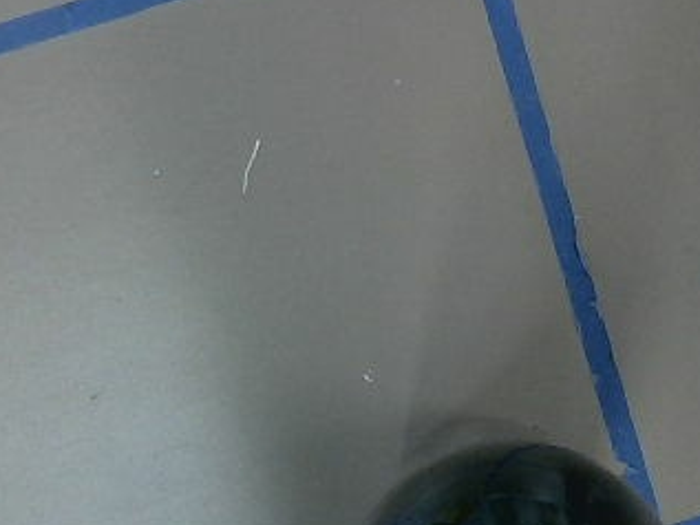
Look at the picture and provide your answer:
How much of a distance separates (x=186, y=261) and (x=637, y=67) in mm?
172

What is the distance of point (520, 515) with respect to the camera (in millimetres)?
196

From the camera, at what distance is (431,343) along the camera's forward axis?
1.185ft

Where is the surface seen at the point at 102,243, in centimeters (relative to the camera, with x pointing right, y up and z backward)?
(-8.5, 0.6, -36.5)

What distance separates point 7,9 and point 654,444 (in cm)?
27.2

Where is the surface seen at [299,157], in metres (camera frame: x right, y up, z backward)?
(-0.017, 0.036, -0.361)

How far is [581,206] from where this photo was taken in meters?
0.357

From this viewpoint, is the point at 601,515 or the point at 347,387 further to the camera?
the point at 347,387

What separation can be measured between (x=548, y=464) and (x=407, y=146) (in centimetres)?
17.1

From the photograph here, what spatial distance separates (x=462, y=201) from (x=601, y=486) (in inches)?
6.48

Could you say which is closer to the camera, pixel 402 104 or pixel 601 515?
pixel 601 515

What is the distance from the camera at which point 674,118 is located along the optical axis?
35.4 cm

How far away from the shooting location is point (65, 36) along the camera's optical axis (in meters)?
0.363

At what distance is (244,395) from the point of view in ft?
1.197

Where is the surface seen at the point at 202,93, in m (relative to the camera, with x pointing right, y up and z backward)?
(-0.050, 0.058, -0.362)

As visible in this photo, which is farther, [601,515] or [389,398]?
[389,398]

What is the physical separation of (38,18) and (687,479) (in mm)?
279

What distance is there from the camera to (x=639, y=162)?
0.355m

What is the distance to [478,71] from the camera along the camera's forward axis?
357 mm

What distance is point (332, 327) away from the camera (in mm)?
363

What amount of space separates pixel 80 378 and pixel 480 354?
140mm
